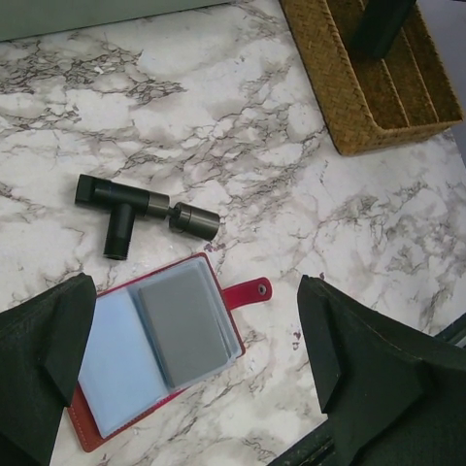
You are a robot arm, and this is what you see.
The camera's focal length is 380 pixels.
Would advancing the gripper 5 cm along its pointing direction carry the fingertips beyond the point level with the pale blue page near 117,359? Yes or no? yes
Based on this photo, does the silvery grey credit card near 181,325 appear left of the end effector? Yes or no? yes
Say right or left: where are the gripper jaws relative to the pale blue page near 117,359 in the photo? right
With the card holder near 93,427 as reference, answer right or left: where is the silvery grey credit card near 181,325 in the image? right
